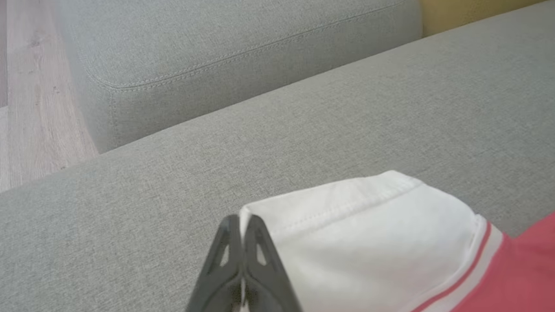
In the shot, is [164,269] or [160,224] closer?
[164,269]

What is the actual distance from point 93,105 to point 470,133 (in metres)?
0.430

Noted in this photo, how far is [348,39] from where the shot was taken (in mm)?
503

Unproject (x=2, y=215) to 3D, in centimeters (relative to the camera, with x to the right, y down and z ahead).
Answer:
(-22.8, 4.8, 23.1)

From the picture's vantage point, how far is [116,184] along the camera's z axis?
9.77 inches

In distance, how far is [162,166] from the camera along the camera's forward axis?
10.31 inches

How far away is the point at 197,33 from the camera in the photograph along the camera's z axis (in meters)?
0.433

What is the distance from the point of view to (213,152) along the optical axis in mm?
269

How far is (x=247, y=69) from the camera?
1.454 feet

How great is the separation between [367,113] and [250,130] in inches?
4.09

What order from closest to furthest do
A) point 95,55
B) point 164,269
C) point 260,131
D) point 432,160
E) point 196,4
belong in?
point 164,269
point 432,160
point 260,131
point 95,55
point 196,4

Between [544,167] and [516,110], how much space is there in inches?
2.54

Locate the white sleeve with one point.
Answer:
(364,242)

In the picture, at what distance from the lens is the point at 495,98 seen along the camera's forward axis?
30.4cm

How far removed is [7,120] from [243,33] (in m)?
0.809

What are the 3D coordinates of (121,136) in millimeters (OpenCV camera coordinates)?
(-210, -27, 412)

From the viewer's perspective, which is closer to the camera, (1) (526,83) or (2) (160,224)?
(2) (160,224)

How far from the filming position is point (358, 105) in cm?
30.5
